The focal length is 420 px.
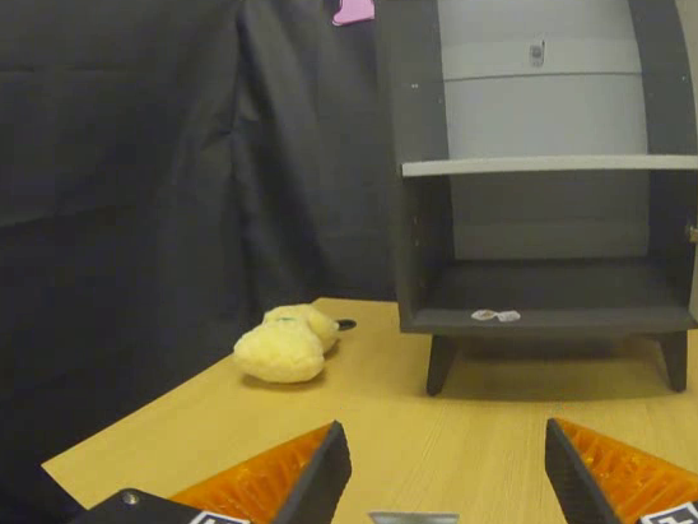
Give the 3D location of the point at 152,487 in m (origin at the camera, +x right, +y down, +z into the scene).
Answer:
(-0.232, 0.270, 0.349)

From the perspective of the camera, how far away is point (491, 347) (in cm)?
56.9

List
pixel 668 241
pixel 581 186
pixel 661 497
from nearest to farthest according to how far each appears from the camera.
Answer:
pixel 661 497 → pixel 668 241 → pixel 581 186

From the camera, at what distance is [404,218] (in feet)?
1.48

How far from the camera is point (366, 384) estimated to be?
532mm

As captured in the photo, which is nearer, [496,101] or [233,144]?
[496,101]

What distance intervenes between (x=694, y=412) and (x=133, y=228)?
1109 mm

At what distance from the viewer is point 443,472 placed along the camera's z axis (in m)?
0.34

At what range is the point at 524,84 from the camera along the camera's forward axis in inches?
22.84

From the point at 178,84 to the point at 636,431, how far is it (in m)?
1.25

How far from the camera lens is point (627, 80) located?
50.1 cm

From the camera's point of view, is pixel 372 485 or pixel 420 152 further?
pixel 420 152

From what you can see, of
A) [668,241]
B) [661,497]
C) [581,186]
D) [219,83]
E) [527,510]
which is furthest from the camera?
[219,83]

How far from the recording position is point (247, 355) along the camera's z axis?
0.55m

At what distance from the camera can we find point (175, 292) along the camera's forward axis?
0.99 m

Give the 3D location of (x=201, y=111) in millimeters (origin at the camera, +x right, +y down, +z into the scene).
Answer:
(-429, -458, 1038)

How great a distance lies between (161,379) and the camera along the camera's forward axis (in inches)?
37.10

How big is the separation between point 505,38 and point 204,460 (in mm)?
816

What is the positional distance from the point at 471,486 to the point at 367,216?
82.0cm

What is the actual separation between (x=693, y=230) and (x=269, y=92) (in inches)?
41.96

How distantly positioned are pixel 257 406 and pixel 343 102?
870 millimetres

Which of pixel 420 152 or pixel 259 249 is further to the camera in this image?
pixel 259 249

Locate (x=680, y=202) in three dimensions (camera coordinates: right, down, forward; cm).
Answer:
(37.9, -8.1, 36.8)
